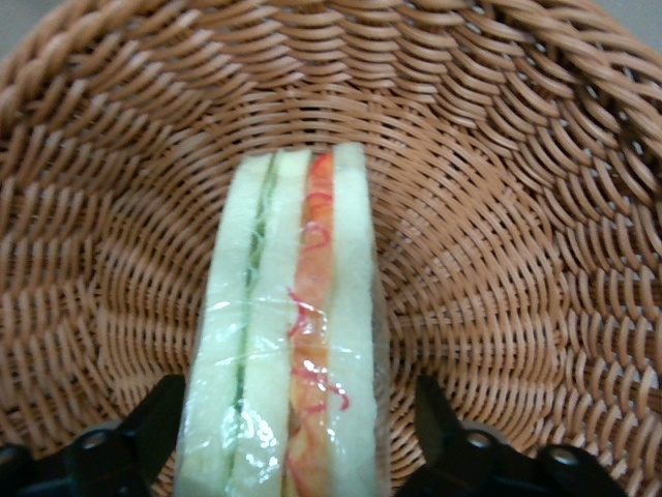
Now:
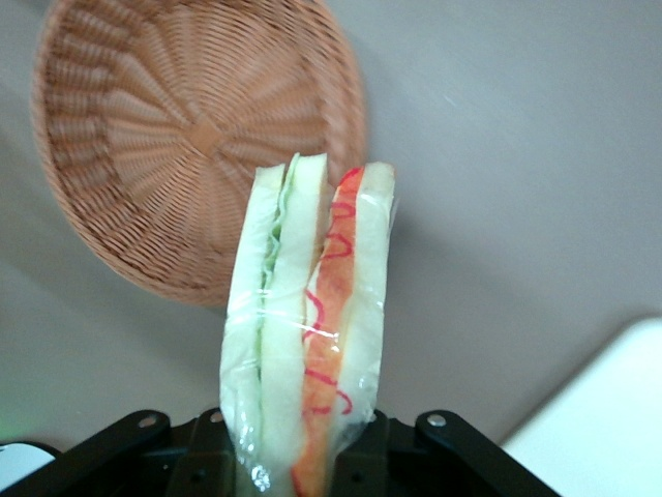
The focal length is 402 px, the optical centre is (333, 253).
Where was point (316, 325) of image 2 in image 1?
moved
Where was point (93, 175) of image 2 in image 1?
[46, 352]
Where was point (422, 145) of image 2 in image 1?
out of view
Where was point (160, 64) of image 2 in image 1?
hidden
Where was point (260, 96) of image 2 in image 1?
[454, 307]
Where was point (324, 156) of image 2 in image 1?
moved
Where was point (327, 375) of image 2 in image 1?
moved
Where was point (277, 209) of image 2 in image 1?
moved
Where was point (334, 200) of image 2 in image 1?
moved
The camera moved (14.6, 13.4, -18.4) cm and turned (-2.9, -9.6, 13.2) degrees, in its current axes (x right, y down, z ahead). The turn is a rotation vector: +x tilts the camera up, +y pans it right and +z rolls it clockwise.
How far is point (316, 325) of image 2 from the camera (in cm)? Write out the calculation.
In image 1: it moved, so can't triangulate
Depth ≈ 10.6 cm
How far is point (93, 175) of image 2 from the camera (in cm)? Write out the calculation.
In image 1: (46, 352)
Lens distortion: small
Without the rotation = (46, 352) rotated by (2.9, 9.6, -13.2) degrees = (164, 372)
Parallax in y = 372 - 175 = 197 px
Pixels from centre = 372 - 253 = 119 px
Depth = (focal length * move down - pixels from centre * move ahead) / parallax = (402 * 13.4 - 119 * (-18.4)) / 197 = (5386.8 - (-2189.6)) / 197 = 7576.4 / 197 = 38.5 cm
